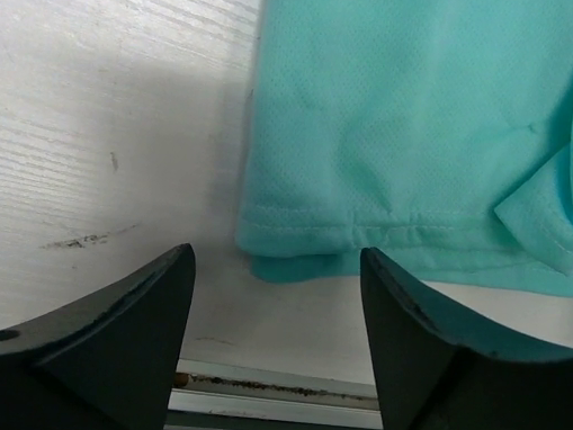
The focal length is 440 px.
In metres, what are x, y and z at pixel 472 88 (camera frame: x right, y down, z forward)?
(0.067, -0.045, 0.156)

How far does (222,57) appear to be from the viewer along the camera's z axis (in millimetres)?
137

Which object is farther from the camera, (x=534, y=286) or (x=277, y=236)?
(x=534, y=286)

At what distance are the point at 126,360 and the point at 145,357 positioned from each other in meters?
0.012

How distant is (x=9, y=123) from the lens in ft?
0.422

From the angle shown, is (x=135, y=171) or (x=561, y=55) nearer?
(x=135, y=171)

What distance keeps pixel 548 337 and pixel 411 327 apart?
6.47 inches

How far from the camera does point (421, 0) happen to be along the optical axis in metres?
0.143

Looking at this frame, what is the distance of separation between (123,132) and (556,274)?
0.187 m

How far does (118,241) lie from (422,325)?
105 millimetres

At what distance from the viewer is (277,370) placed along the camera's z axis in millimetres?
178

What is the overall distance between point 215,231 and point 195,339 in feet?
0.140

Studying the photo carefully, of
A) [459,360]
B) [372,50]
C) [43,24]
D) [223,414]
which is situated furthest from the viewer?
[223,414]

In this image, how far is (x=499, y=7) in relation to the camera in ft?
0.496

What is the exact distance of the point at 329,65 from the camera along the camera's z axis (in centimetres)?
14.1

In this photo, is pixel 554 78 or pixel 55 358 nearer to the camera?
pixel 55 358

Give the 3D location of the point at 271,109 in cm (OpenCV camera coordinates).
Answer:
(-0.5, -3.4, 14.1)

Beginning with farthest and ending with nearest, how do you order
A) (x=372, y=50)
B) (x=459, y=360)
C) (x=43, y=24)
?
(x=372, y=50) > (x=43, y=24) > (x=459, y=360)

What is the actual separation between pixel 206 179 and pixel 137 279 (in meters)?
0.049

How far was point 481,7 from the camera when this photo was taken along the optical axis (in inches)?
5.89

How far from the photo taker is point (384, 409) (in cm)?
10.9

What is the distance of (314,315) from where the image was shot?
0.568 feet

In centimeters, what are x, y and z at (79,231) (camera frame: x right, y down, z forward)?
(-6.7, 0.5, 14.3)
